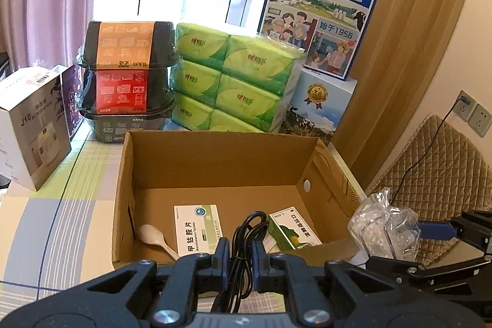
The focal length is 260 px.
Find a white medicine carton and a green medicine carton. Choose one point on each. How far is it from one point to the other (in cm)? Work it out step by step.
White medicine carton: pixel (197, 229), depth ~ 38.5 cm
Green medicine carton: pixel (293, 233), depth ~ 41.4 cm
Offset in the image plane ~ 15.3 cm
Depth offset = 41.4 - 38.5 = 2.9 cm
Total distance = sqrt(offset in the image plane**2 + depth offset**2) = sqrt(15.3**2 + 2.9**2) = 15.6 cm
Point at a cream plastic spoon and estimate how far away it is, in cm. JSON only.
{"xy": [156, 235], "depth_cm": 36.0}
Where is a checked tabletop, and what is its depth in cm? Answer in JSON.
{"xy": [42, 234], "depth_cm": 32.1}
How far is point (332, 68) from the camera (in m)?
0.51
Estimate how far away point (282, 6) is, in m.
0.43
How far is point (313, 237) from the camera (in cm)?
41.5
